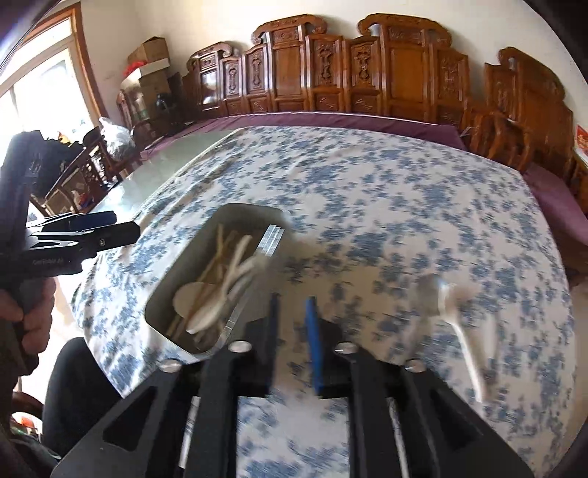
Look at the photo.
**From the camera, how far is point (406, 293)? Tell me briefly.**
In this image, the depth of point (406, 293) is roughly 24.5 centimeters.

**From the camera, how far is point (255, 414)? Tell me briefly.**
In this image, the depth of point (255, 414) is roughly 18.0 centimeters.

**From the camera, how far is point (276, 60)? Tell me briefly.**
In this image, the depth of point (276, 60) is roughly 106.7 centimeters.

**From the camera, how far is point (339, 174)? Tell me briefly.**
In this image, the depth of point (339, 174) is roughly 43.4 centimeters.

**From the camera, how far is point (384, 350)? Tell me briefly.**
In this image, the depth of point (384, 350) is roughly 20.6 centimeters.

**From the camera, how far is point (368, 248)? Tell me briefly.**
In this image, the depth of point (368, 248) is roughly 30.0 centimeters.

